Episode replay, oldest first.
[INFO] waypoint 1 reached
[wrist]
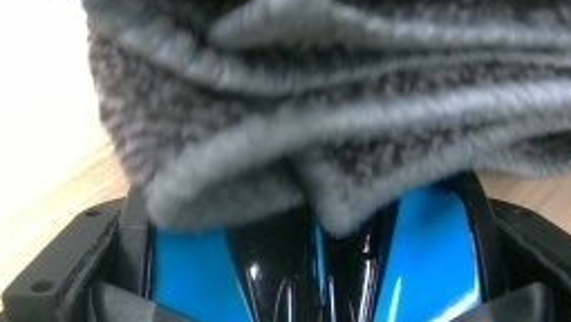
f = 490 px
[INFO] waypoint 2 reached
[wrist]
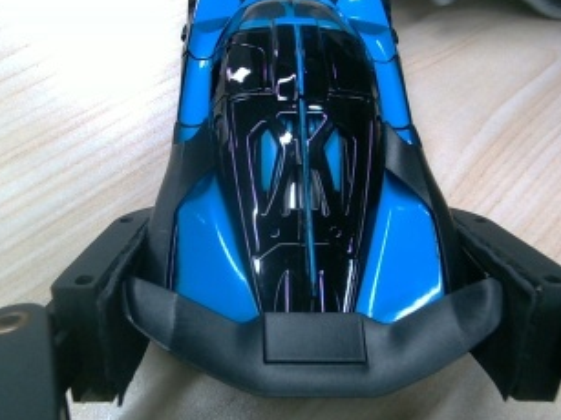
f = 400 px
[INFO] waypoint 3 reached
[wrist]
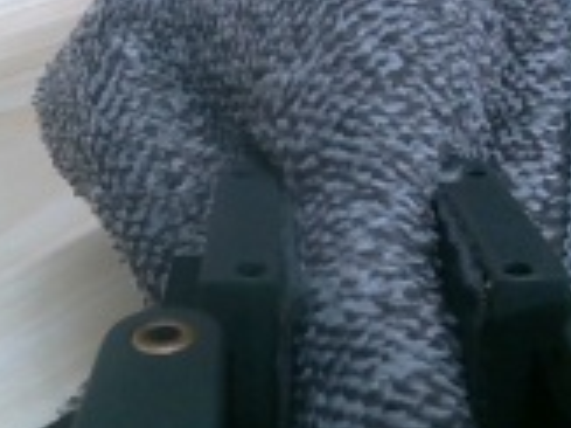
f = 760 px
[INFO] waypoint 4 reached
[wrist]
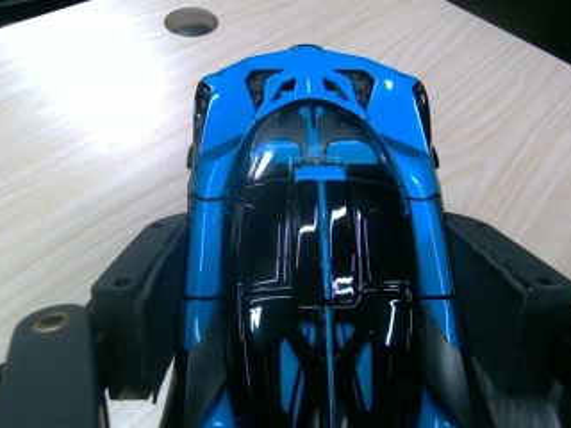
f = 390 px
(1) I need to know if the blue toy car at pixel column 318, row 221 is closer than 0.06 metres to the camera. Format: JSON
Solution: {"answer": false}
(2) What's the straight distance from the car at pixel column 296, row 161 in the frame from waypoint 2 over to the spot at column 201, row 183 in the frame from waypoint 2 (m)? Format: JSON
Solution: {"answer_m": 0.019}
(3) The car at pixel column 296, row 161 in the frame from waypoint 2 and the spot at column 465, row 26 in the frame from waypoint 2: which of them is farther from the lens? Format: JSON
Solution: {"answer": "spot at column 465, row 26 in the frame from waypoint 2"}
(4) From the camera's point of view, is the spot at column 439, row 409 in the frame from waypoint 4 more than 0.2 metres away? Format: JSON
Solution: {"answer": false}
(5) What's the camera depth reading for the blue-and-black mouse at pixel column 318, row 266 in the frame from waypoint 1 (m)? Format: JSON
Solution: {"answer_m": 0.071}
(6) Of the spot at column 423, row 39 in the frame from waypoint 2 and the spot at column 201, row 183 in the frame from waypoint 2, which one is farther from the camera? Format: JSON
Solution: {"answer": "spot at column 423, row 39 in the frame from waypoint 2"}
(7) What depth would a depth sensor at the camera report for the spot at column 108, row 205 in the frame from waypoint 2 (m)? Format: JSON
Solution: {"answer_m": 0.116}
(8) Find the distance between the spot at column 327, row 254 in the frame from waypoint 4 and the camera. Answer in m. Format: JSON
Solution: {"answer_m": 0.079}
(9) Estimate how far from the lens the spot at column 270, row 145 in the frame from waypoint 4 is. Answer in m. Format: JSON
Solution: {"answer_m": 0.090}
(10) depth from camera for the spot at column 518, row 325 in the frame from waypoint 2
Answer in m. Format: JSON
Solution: {"answer_m": 0.064}
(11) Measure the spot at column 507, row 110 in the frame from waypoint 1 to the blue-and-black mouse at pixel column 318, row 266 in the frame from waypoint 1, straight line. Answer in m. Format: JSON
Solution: {"answer_m": 0.035}
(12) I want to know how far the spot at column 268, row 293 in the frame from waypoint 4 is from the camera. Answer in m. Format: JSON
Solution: {"answer_m": 0.077}
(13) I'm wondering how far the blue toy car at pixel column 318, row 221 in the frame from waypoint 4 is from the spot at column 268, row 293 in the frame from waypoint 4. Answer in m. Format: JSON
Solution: {"answer_m": 0.018}
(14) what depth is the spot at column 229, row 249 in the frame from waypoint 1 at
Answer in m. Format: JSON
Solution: {"answer_m": 0.072}
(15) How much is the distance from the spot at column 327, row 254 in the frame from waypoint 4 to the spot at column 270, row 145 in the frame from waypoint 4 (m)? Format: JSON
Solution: {"answer_m": 0.029}
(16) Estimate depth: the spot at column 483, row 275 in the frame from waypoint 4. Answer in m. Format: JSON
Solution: {"answer_m": 0.075}
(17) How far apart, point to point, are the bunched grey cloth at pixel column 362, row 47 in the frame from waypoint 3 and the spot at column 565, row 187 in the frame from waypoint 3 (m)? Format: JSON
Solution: {"answer_m": 0.037}
